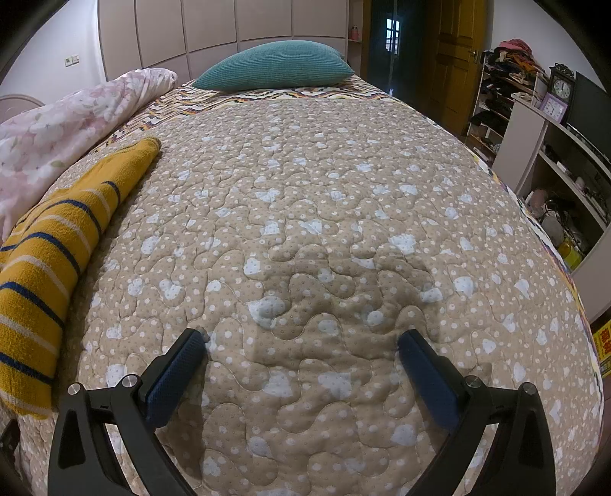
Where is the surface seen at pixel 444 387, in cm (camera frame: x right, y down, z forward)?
(4.9, 4.3, 6.1)

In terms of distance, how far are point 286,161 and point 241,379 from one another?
0.605 feet

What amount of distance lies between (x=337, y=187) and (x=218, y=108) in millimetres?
360

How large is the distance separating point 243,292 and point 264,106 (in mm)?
366

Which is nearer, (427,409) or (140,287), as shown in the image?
(427,409)

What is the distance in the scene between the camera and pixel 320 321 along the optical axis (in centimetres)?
10.9

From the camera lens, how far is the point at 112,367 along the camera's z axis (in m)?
0.088

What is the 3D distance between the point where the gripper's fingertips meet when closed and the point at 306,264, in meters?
0.035

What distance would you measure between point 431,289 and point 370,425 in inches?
3.11

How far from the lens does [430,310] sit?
109 millimetres

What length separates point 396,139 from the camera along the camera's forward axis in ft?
0.790

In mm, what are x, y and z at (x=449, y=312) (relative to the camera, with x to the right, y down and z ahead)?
(80, 27, 107)

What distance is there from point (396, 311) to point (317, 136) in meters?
0.219

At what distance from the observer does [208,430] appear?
3.01 inches

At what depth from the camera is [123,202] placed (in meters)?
0.181

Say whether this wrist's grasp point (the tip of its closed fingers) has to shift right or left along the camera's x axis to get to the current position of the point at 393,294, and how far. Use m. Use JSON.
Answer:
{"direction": "right", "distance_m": 0.047}

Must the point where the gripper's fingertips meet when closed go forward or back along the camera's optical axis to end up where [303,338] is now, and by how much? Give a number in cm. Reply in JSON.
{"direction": "back", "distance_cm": 2.5}

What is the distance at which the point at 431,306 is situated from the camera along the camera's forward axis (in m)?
0.110

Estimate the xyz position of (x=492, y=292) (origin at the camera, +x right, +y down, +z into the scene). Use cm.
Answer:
(12.1, 1.9, 11.2)

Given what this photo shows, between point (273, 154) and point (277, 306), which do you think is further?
point (273, 154)

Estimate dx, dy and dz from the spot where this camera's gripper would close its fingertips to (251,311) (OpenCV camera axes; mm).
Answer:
(-26, -12, -16)

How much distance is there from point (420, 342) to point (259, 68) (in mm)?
639

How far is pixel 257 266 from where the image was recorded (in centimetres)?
13.0

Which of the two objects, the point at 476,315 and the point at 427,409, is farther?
the point at 476,315

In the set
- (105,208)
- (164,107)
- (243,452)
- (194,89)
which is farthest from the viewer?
(194,89)

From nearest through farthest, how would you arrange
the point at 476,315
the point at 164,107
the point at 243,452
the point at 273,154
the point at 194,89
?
the point at 243,452, the point at 476,315, the point at 273,154, the point at 164,107, the point at 194,89

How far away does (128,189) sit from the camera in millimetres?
177
